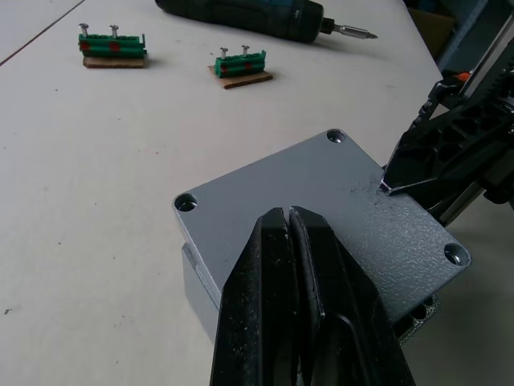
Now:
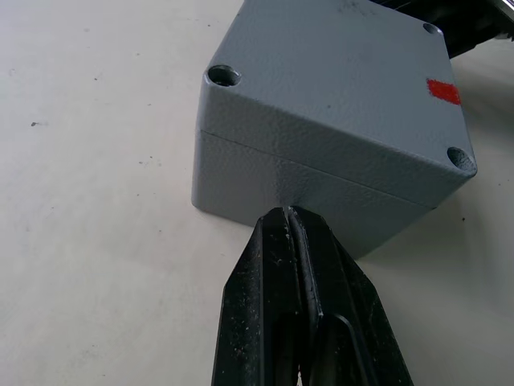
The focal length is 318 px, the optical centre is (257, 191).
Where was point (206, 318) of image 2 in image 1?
out of view
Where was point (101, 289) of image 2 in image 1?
out of view
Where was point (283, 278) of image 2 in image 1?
on the gripper
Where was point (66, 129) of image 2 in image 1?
[38, 307]
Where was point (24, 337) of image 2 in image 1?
out of view
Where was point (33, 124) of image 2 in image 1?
[5, 312]
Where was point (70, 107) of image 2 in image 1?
[38, 280]
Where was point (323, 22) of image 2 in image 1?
[253, 194]
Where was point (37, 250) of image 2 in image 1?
out of view
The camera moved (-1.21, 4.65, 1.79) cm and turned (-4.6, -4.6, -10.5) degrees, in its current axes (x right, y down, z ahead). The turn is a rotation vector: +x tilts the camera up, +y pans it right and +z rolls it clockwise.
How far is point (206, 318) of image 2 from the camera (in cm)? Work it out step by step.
Same point in image 1: out of view, so can't triangulate
Depth: about 10.0 cm
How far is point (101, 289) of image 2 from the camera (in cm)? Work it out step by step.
Same point in image 1: out of view, so can't triangulate
Depth: about 9.8 cm
